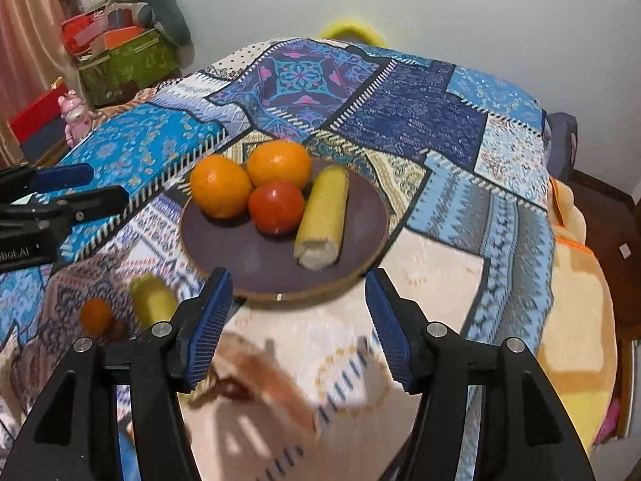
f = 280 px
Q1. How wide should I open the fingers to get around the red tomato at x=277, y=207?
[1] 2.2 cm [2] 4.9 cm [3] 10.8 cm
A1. 2

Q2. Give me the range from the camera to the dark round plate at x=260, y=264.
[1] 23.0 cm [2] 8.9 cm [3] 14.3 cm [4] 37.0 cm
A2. 1

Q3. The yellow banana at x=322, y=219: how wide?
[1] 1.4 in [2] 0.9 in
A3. 1

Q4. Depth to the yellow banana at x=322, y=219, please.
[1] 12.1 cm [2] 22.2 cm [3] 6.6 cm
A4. 2

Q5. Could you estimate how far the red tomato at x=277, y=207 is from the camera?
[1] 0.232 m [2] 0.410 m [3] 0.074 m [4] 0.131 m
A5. 1

